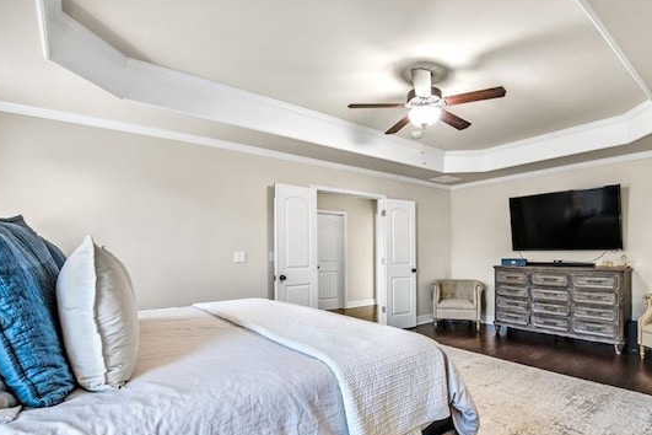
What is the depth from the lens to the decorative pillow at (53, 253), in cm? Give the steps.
Edges: (42, 237), (60, 269)
Physical size across the line of sight ≈ 17.1 cm
Size in the image = √((60 − 42)² + (269 − 237)²) = 37 px
Focal length ≈ 360 px
Distance = focal length × physical size / size in the image = 360 × 17.1 / 37 = 166.4 cm
